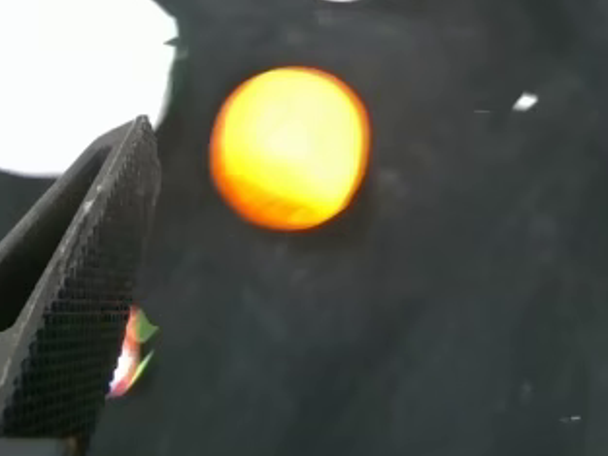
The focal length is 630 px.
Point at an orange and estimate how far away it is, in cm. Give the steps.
Position in the image: (292, 134)
Edge pixels: (289, 68), (289, 229)
Size in pixels = 229 - 68 = 161 px
Physical size ≈ 7.5 cm
Depth = focal length * physical size / size in pixels = 630 * 7.5 / 161 = 29.3 cm
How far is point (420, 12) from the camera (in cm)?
42.9
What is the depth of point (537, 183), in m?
0.400
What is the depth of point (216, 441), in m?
0.269
